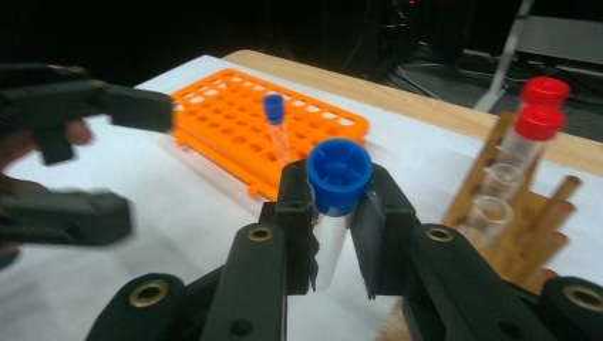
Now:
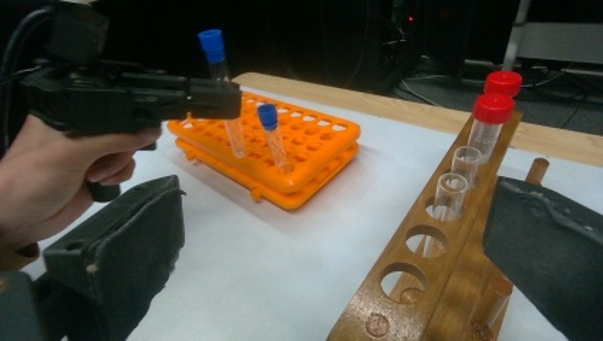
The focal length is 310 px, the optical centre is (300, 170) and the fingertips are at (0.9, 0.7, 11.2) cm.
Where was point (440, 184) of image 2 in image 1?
[479, 209]
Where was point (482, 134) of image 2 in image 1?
[516, 147]
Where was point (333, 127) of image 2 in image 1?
[340, 120]
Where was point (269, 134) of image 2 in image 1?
[272, 126]
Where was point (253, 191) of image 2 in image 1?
[250, 186]
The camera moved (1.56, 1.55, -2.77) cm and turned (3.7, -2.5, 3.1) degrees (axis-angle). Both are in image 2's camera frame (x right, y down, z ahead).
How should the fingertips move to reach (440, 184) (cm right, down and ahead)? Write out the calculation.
Same point in image 1: (479, 209)
Lens distortion: small
Corrected for the turn = (479, 209) rotated by (-3.7, 2.5, -3.1) degrees = (502, 220)
Shift in x = 502 - 440 = 62 px
Pixels from centre = 502 - 300 = 202 px
Depth = (focal length * move right - pixels from centre * move ahead) / shift = (310 * 1.56 - 202 * (-2.77)) / 62 = (483.6 - (-559.54)) / 62 = 1043.14 / 62 = 16.8 cm
Right of the camera = (x - centre x) * depth / focal length = (440 - 300) * 16.8 / 310 = 7.6 cm
Down from the camera = (y - centre y) * depth / focal length = (184 - 170) * 16.8 / 310 = 0.8 cm
Offset = (right, down, depth) - fingertips = (7.6, 0.8, 16.8) - (0.9, 0.7, 11.2) = (6.7, 0.1, 5.6) cm
Between the fingers? no
